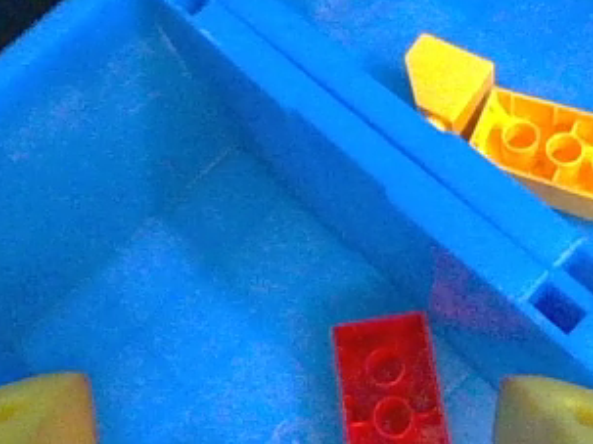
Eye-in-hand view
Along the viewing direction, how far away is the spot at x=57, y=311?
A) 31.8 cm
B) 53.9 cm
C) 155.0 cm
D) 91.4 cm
A
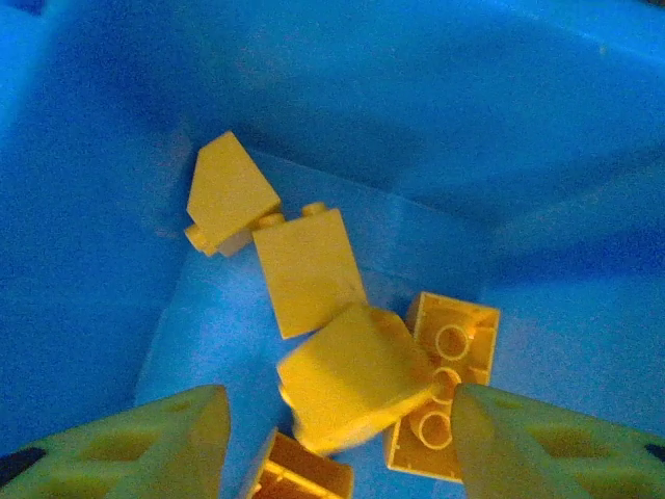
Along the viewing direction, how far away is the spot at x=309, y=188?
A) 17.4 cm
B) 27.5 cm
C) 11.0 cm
A
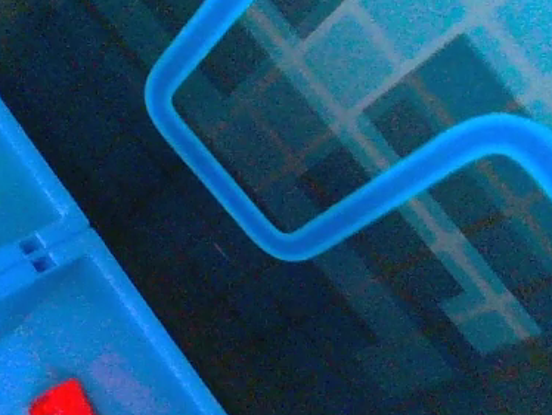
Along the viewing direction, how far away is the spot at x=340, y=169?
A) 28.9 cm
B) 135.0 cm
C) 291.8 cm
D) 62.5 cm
A
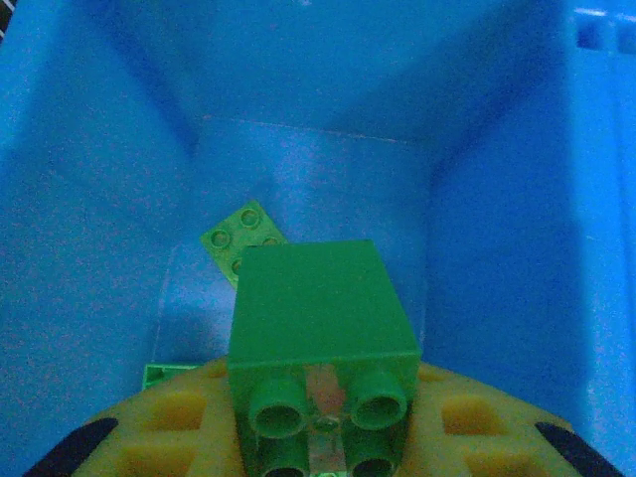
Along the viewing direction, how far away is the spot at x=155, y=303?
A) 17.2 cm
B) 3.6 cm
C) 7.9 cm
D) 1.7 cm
A
